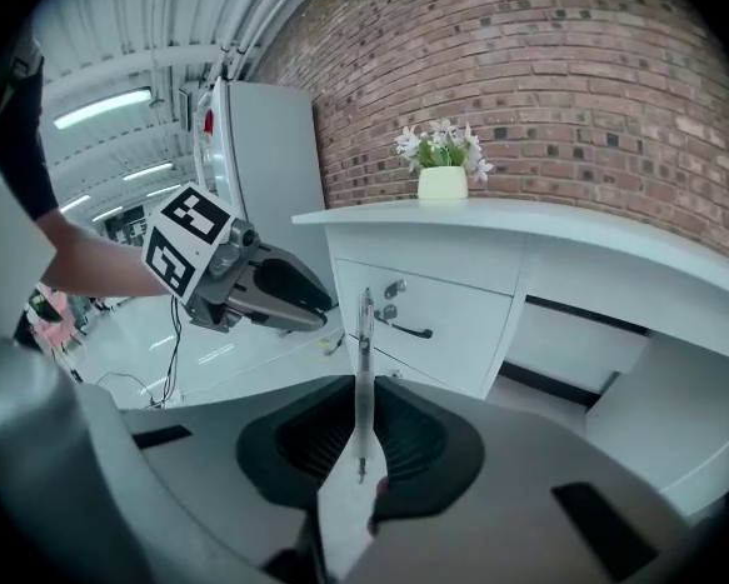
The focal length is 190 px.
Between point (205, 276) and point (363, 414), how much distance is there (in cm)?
17.7

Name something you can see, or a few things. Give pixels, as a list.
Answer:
- thin silver pen [364,354]

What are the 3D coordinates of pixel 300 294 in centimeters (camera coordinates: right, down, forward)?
(-7.9, 0.3, 23.0)

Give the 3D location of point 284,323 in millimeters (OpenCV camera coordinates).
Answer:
(-86, 34, 195)

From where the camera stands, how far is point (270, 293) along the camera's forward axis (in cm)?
19.0

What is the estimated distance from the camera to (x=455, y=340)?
252 millimetres

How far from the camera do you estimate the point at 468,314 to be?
0.737ft

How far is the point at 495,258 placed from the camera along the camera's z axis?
0.577 feet

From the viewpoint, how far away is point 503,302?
0.614 feet

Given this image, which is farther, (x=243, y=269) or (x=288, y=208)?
(x=288, y=208)

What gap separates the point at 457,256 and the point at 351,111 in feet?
3.709

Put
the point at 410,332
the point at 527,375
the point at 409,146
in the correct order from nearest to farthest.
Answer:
the point at 410,332 → the point at 409,146 → the point at 527,375

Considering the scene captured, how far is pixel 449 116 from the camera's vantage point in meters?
0.524

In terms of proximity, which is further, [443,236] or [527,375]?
[527,375]

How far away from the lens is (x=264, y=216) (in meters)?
0.925

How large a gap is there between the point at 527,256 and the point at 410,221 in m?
0.125

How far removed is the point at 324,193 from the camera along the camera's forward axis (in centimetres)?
123.9

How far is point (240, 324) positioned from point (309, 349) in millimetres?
746
